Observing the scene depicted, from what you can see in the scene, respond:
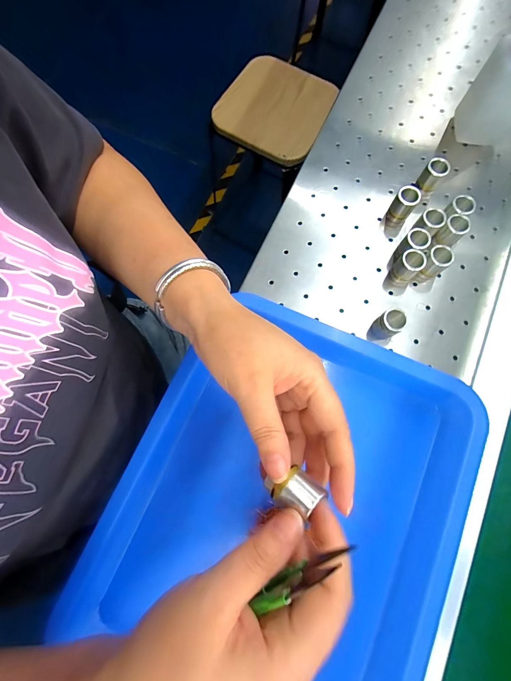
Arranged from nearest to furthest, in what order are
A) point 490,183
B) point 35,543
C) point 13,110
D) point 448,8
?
1. point 13,110
2. point 35,543
3. point 490,183
4. point 448,8

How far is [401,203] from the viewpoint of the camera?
0.300 metres

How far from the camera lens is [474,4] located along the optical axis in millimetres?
396

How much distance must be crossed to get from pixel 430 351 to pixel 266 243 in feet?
0.665

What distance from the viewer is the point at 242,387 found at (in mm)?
166

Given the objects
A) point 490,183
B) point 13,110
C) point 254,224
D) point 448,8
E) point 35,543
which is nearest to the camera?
point 13,110

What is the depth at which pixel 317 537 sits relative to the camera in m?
0.146

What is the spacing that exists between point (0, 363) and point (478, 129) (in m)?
0.493

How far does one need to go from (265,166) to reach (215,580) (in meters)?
1.232

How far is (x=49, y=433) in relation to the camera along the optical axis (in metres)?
0.193

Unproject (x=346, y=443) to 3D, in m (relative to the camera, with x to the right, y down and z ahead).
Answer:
(0.050, 0.057, 0.162)

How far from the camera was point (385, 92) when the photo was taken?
365mm

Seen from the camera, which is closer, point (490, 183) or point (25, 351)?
point (25, 351)

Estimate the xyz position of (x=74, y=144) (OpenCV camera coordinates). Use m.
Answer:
(-0.141, -0.153, 0.230)

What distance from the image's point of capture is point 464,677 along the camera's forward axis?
0.241 metres

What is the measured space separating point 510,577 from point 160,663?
1.008 ft

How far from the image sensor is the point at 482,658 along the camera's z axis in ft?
0.814

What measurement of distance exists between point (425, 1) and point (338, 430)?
59.8 cm

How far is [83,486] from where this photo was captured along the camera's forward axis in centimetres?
24.3

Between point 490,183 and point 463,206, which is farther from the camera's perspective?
point 490,183

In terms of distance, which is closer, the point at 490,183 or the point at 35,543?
the point at 35,543

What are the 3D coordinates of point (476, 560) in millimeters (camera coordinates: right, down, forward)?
(193, 192, 257)

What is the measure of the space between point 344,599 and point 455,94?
0.519 m
